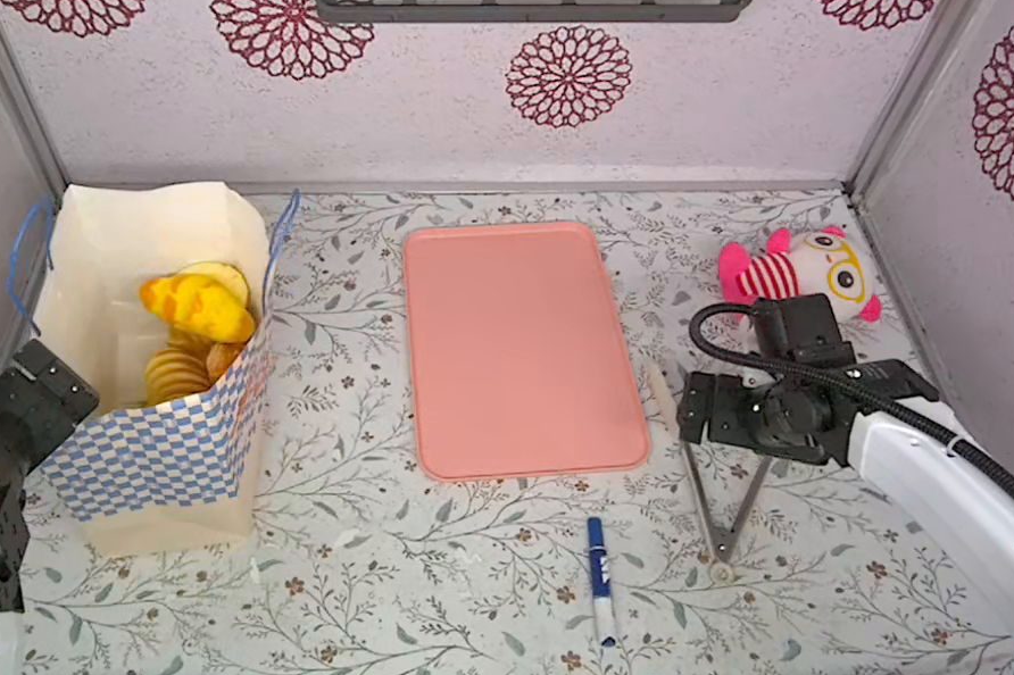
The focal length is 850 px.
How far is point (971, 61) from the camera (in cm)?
105.0
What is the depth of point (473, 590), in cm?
87.1
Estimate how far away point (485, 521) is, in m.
0.920
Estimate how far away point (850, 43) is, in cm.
110.8
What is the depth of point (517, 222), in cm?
120.6
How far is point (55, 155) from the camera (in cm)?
121.9
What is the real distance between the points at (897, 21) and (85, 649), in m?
1.193
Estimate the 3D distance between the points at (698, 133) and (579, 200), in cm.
19.7
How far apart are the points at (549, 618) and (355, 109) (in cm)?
69.4
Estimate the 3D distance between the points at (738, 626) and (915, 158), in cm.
71.7
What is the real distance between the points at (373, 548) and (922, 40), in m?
0.932
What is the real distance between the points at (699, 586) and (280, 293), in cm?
61.6
